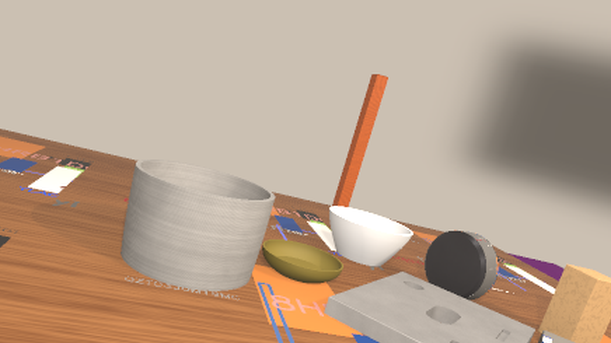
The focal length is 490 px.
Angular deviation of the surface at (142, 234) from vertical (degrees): 2 deg
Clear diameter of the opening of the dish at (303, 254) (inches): 3.5 inches
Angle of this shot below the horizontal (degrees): 6 deg
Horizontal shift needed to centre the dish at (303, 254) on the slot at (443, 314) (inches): 6.2 inches
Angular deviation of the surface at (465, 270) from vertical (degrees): 0 deg
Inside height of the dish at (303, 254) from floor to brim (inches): 0.7 inches
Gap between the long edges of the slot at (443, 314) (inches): 1.1 inches
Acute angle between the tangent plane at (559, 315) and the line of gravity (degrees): 0 deg
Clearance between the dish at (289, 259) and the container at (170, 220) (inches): 0.7 inches
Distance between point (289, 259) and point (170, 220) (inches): 7.6 inches
